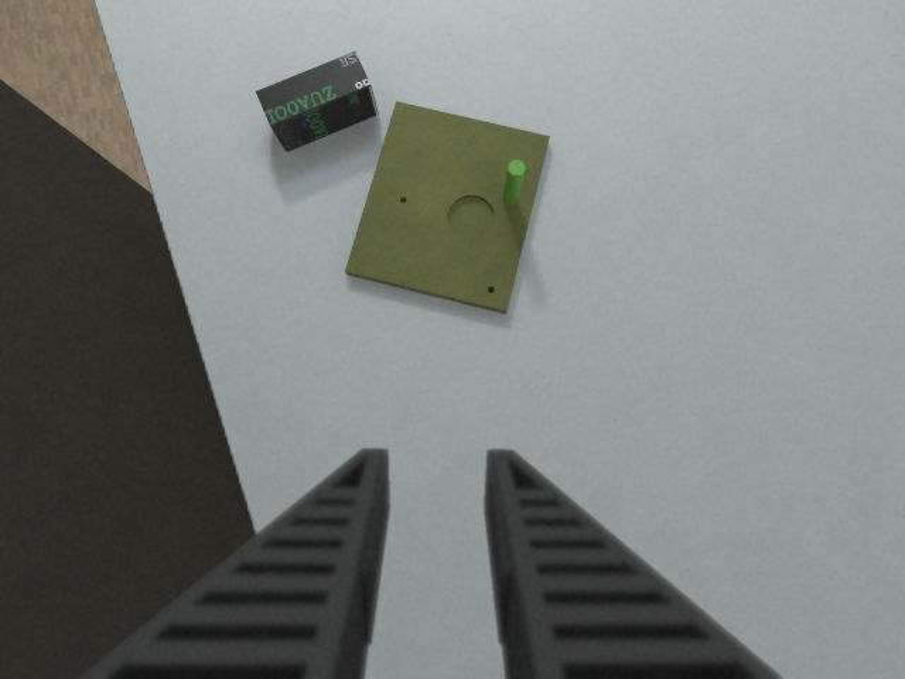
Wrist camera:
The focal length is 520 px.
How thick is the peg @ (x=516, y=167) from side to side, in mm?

Around 11 mm.

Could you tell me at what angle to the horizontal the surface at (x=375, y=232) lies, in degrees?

Around 0 deg.

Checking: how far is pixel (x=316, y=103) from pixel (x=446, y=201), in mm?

Around 115 mm.

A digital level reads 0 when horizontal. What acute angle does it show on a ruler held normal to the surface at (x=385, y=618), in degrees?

Around 90 deg.

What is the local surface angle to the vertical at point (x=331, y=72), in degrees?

Around 90 deg.

